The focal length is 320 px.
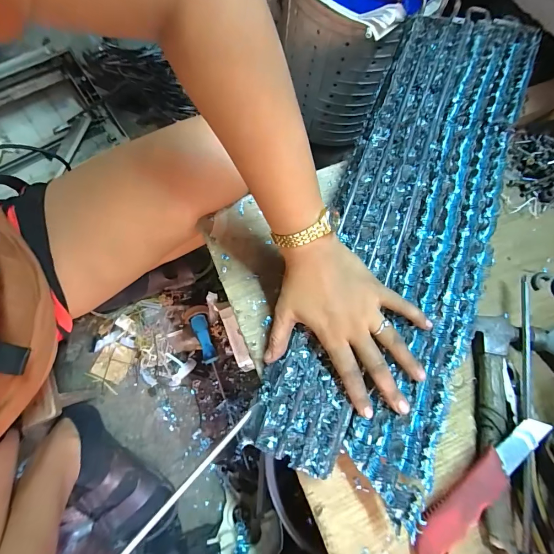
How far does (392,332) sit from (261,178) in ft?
0.594

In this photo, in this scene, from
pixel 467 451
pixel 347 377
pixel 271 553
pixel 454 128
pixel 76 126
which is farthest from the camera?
pixel 76 126

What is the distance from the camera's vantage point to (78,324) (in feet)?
2.198

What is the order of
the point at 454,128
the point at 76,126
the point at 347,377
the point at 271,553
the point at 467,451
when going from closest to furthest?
the point at 347,377 < the point at 467,451 < the point at 454,128 < the point at 271,553 < the point at 76,126

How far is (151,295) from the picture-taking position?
679 mm

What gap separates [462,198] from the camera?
347 millimetres

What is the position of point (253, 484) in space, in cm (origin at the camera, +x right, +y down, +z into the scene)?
(-4.0, 35.6, 59.9)

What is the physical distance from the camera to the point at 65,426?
0.528 meters

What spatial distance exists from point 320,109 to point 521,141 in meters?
0.387

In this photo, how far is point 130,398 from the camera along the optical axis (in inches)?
25.26

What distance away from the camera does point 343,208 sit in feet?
1.160

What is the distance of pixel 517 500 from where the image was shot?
32.0cm

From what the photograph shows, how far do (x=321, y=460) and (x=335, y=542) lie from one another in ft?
0.246

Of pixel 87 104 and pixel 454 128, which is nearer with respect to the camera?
pixel 454 128

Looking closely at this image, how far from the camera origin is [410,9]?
428 millimetres

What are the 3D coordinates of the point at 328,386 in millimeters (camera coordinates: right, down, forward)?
(49, 101, 316)

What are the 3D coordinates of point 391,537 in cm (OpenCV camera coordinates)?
(10.3, 23.1, 31.5)

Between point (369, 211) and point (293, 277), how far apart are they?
120mm

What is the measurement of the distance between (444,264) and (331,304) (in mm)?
130

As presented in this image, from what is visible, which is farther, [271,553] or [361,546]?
[271,553]

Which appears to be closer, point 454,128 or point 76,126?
point 454,128

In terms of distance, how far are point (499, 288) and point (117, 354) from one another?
655mm

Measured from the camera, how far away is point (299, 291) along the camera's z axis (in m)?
0.304
